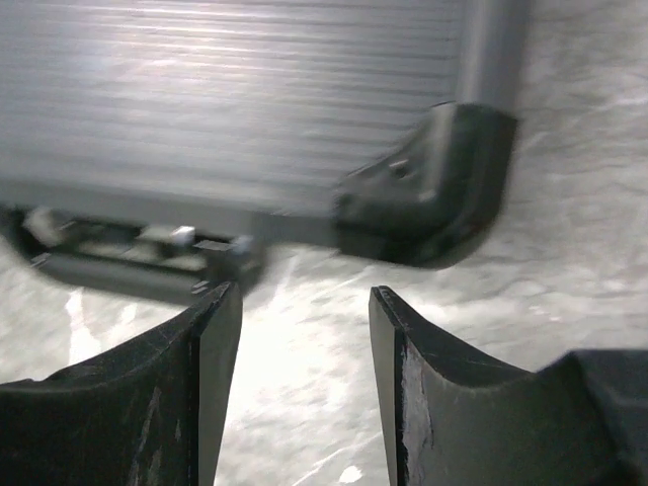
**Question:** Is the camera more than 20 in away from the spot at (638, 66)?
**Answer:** no

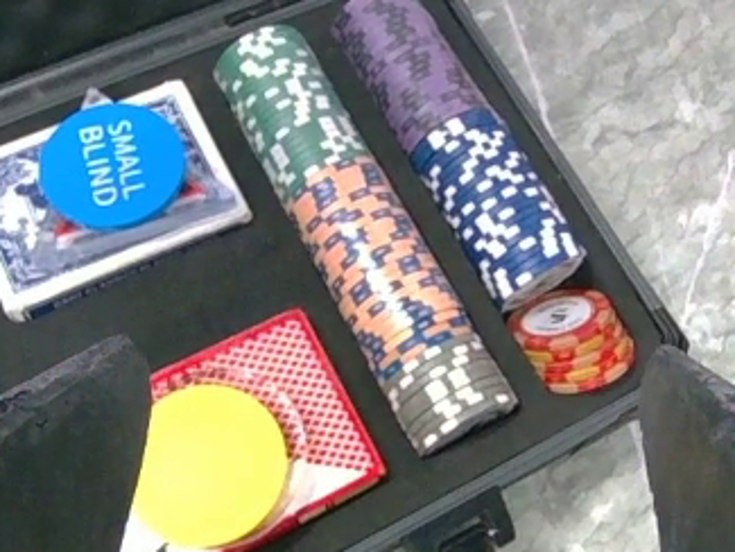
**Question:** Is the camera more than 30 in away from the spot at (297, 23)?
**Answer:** no

